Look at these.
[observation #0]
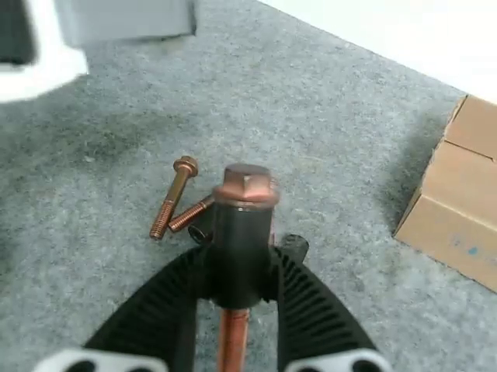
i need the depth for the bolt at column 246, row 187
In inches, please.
4.3 inches
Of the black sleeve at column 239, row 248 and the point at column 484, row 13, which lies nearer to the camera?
The black sleeve at column 239, row 248
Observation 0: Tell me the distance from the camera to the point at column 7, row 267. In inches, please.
8.8 inches
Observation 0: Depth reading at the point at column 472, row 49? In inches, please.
15.5 inches
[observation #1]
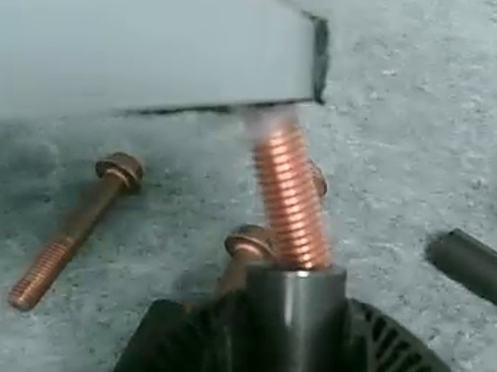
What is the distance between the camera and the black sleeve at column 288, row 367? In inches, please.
4.6 inches
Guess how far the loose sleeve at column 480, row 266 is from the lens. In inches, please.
9.4 inches
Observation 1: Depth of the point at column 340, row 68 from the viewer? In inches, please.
13.8 inches
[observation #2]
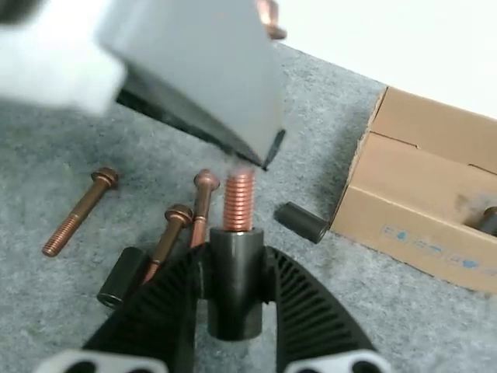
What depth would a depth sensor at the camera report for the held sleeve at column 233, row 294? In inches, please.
4.5 inches
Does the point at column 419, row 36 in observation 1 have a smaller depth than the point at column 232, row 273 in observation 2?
No
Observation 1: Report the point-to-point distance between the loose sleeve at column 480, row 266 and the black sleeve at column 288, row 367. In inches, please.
5.7 inches
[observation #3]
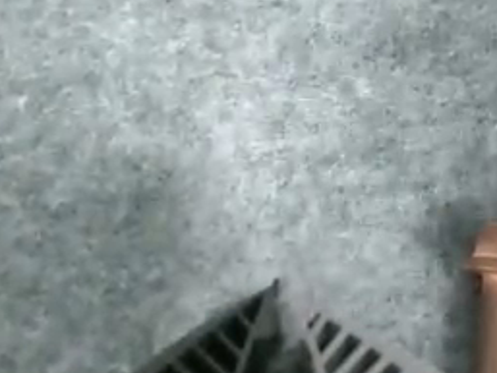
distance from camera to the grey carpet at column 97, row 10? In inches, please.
7.2 inches
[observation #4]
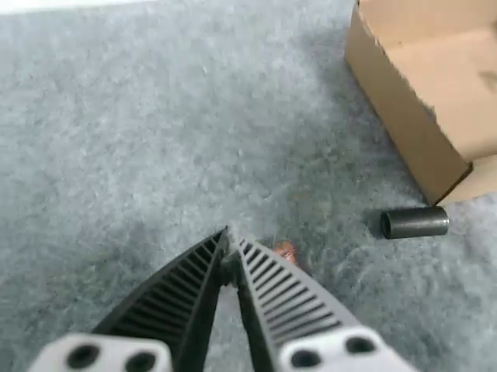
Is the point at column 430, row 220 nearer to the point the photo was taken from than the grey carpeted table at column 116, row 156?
Yes
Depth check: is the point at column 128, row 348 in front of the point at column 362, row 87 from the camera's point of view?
Yes
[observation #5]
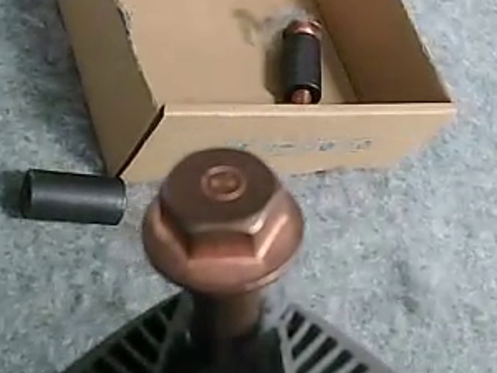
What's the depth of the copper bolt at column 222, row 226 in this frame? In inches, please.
3.6 inches
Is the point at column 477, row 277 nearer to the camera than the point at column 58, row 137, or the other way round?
The point at column 58, row 137
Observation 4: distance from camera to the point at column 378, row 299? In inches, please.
7.8 inches
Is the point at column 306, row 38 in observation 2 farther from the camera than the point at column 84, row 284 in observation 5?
Yes
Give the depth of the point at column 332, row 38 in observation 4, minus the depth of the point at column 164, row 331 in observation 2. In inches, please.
8.9 inches
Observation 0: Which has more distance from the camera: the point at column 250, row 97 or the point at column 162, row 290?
The point at column 250, row 97
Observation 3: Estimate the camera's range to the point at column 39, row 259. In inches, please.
6.7 inches
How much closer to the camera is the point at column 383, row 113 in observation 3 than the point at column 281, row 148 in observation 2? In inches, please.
6.1 inches
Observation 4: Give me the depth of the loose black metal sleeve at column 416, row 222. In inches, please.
8.1 inches
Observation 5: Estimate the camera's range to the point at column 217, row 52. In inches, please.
13.8 inches
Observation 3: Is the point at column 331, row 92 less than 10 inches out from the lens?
Yes
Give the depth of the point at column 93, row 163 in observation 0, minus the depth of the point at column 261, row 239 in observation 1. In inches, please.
1.6 inches
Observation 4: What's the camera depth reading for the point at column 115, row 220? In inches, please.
9.0 inches
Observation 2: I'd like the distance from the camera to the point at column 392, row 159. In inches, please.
13.1 inches
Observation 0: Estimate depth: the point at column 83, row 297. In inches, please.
8.4 inches
